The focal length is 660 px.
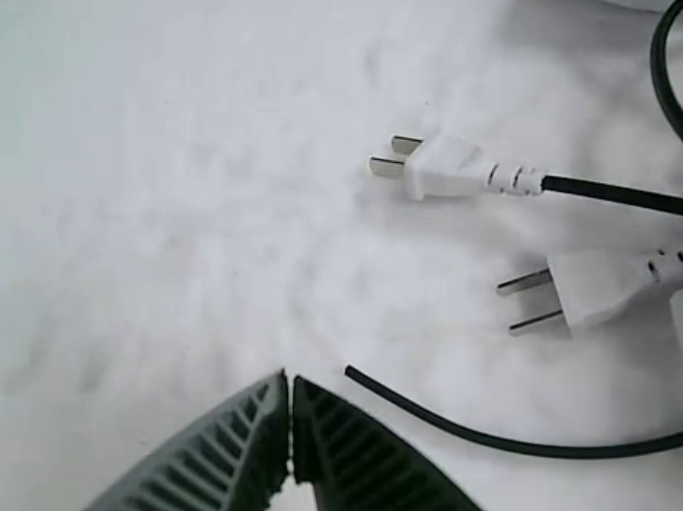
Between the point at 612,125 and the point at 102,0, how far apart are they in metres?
0.171

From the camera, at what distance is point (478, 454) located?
0.530ft

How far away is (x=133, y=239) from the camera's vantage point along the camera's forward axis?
19.7 cm

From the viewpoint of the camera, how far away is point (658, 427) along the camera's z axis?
0.158 metres

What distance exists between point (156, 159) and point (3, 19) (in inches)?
3.48

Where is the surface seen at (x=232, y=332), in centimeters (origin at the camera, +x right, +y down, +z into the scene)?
(-3.0, 2.1, 18.2)

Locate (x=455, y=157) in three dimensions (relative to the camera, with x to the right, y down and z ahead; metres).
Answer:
(0.029, -0.025, 0.173)

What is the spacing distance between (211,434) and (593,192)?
107 mm

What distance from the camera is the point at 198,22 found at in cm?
21.8

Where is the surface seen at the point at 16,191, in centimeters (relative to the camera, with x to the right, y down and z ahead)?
(-10.5, -2.1, 21.1)

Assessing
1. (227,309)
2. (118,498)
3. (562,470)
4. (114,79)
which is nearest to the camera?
(118,498)

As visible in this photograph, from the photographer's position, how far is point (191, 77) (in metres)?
0.212

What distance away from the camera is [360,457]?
10.4 centimetres

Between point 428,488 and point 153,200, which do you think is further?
point 153,200

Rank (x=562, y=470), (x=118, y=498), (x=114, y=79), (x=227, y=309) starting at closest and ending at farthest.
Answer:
(x=118, y=498) < (x=562, y=470) < (x=227, y=309) < (x=114, y=79)

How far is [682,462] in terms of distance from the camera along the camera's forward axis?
155mm

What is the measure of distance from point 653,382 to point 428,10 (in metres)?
0.121

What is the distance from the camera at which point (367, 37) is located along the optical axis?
8.04 inches

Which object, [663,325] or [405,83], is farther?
[405,83]

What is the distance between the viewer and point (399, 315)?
0.175m

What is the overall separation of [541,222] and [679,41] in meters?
0.064

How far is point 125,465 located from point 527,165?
135mm

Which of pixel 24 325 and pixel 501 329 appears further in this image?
pixel 24 325
